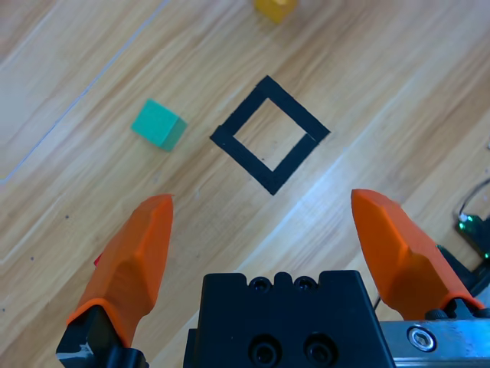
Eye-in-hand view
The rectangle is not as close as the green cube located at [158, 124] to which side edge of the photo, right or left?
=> left
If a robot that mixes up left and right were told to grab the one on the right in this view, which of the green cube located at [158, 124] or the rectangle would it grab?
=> the green cube
